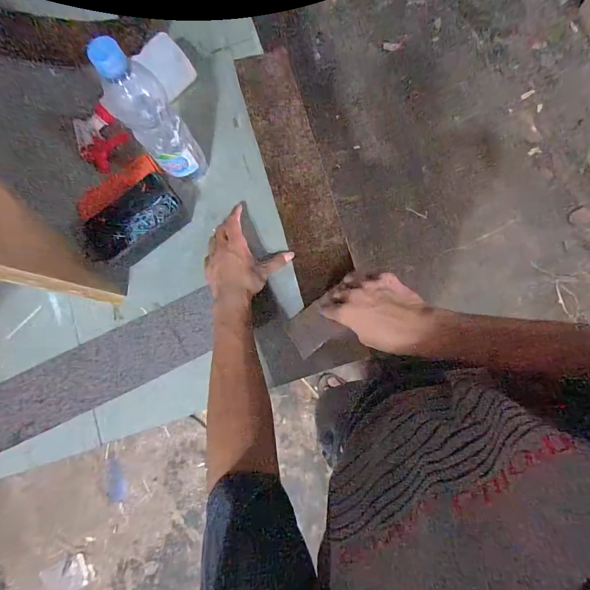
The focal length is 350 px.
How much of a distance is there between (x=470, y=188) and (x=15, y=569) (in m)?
2.250

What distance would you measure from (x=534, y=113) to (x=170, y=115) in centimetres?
158.7

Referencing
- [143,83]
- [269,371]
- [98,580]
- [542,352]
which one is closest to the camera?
[542,352]

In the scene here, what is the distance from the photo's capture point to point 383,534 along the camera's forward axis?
30.4 centimetres

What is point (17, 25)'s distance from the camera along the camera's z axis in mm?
603

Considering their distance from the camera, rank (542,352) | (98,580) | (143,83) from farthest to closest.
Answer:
(98,580) → (143,83) → (542,352)

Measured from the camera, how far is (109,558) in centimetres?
128.3

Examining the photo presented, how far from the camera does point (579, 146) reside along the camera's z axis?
1.408 m

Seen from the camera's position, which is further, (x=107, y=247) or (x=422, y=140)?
(x=422, y=140)

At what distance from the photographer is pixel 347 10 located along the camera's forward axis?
1598 millimetres

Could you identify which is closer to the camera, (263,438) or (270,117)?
(263,438)

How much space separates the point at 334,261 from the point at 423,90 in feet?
4.508

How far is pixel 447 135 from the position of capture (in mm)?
1433

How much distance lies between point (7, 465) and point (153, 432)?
2.774 feet

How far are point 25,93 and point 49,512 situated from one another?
1.413 metres

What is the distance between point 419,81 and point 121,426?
1695 mm

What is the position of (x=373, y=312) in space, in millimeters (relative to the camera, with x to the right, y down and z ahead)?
(87, 20, 390)

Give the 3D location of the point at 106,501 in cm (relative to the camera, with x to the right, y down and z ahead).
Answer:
(-69.8, 76.6, 130.6)

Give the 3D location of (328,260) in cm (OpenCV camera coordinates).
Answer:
(5.2, -5.4, 55.1)

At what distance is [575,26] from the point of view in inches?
57.44

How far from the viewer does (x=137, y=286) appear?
560 mm

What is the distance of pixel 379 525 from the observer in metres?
0.310
